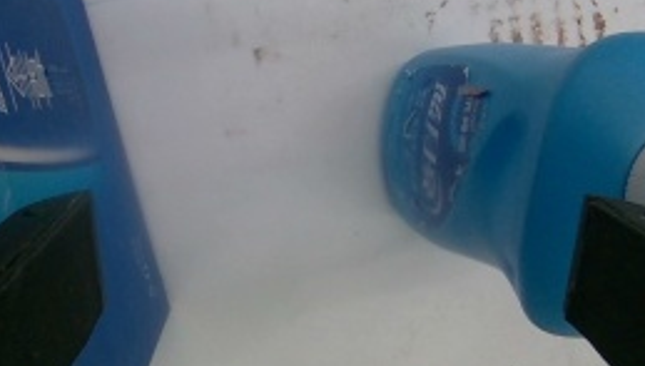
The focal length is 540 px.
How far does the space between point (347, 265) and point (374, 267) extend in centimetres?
1.6

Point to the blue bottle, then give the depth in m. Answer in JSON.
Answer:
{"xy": [511, 168], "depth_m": 0.152}

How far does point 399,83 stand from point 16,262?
0.225 m

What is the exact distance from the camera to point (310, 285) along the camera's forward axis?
0.299m

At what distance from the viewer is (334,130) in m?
0.285

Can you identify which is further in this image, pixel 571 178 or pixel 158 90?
pixel 158 90

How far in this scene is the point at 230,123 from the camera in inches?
10.89

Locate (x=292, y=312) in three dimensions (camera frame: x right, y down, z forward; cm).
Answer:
(-1.7, 7.2, 30.0)

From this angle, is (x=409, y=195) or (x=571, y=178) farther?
(x=409, y=195)

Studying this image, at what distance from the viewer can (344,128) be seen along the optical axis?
0.286 metres

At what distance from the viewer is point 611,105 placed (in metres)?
0.126

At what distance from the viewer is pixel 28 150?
15.1 centimetres

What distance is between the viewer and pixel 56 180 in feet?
0.547

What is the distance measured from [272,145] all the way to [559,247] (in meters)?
0.171

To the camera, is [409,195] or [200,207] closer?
[409,195]

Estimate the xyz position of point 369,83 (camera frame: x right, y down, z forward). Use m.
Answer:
(0.024, -0.052, 0.284)

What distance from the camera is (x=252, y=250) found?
0.290 m

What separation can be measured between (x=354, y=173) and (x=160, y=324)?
0.126 metres
